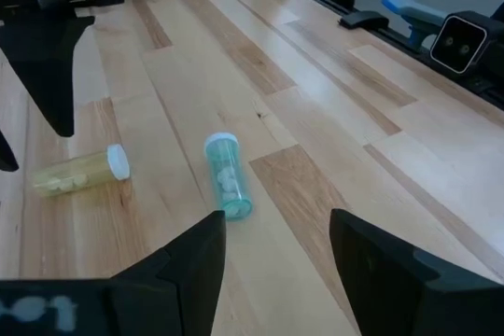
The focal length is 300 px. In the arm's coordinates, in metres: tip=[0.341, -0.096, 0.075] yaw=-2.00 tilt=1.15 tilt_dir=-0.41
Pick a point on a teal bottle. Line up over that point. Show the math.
Teal bottle: pixel (229, 187)
Going straight down, the gripper lands at: (279, 310)
Offset right in the image ≈ -0.030 m
Offset up in the image ≈ 0.075 m
Image right, in the arm's axes = (cos(yaw), sin(yaw)) = (cos(-2.00), sin(-2.00)) = (-0.416, -0.909)
Image up, in the arm's axes = (-sin(yaw), cos(yaw)) = (0.909, -0.416)
Move = offset right × image right + offset up × image up = -0.030 × (-0.416, -0.909) + 0.075 × (0.909, -0.416) = (0.081, -0.004) m
Target = tip + move = (0.341, -0.096) + (0.081, -0.004) = (0.422, -0.100) m
Length of the move = √(0.081² + (-0.004)²) = 0.081 m
Lined up before the move (within 0.02 m)? 0.081 ≥ 0.02, so no
